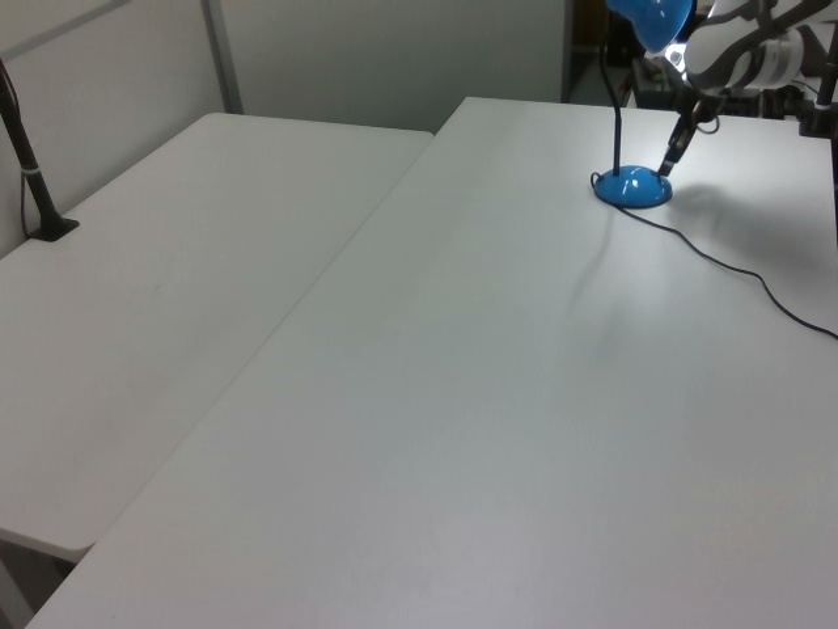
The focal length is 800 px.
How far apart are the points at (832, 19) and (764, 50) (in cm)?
12.9
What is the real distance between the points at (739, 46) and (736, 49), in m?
0.006
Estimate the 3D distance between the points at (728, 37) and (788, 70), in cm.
13.1
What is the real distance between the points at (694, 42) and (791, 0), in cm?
15.4
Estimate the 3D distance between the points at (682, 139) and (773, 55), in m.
0.226
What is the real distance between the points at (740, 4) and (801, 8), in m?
0.197
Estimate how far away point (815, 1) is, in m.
1.001
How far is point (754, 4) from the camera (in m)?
1.074
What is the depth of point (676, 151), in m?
1.359
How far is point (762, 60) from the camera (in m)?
1.149
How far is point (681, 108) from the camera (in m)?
1.338
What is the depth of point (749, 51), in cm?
110.5
